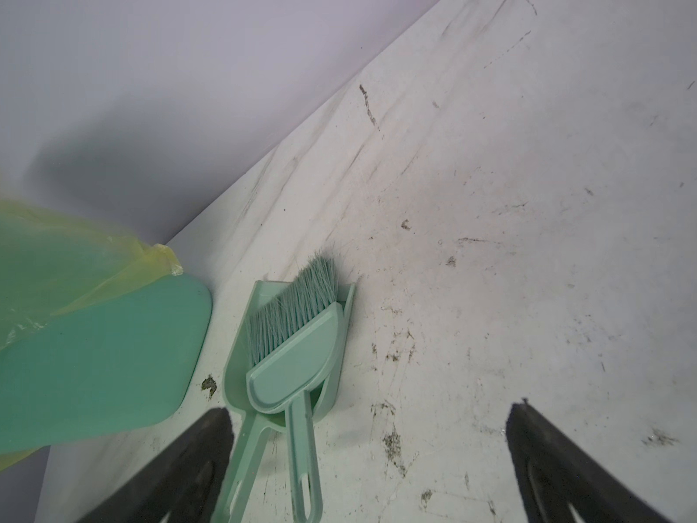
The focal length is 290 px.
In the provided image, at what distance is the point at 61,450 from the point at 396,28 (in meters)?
0.876

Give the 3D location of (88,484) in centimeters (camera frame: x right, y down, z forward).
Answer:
(-40.4, 32.5, 49.2)

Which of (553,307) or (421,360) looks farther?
(421,360)

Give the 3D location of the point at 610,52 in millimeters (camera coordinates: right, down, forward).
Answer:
(194, -145, 202)

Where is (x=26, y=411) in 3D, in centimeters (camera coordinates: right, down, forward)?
(-28.3, 12.4, 28.0)

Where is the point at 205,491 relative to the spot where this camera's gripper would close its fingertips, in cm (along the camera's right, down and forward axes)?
(-4.5, 1.3, -0.8)

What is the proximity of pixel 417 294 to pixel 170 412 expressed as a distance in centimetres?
35.4

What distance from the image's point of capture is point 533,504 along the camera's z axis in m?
0.081

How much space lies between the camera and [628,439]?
0.495ft

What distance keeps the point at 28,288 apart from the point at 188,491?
0.955 ft

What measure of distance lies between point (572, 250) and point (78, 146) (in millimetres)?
579

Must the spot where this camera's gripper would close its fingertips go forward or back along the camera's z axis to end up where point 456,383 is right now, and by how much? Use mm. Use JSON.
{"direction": "forward", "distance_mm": 113}

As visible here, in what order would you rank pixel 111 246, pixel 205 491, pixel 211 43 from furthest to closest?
pixel 211 43 → pixel 111 246 → pixel 205 491

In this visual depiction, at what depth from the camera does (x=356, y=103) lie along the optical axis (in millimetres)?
355

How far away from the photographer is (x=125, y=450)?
17.82 inches

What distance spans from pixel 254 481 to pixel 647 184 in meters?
0.388

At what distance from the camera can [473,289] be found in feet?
0.715

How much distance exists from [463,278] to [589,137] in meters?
0.128

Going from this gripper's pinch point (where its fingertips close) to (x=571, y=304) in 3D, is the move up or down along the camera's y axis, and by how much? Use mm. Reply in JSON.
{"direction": "up", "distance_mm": 22}

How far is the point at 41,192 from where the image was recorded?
46.0cm

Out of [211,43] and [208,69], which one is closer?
[211,43]

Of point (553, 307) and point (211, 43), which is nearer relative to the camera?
point (553, 307)

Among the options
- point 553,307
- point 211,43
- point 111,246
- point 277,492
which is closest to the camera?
point 553,307

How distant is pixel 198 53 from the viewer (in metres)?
0.351

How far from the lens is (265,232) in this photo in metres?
0.393

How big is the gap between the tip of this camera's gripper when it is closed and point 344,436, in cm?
17.9

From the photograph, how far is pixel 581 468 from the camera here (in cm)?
6.5
